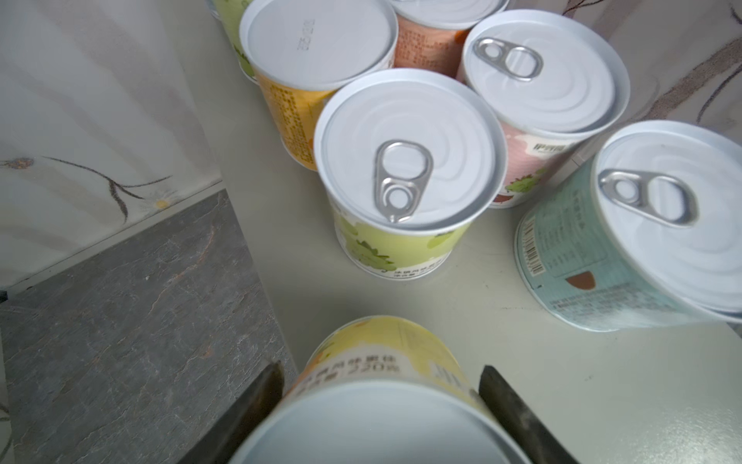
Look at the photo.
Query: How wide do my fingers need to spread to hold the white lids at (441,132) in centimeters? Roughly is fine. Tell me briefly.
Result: It measures about 7 cm.
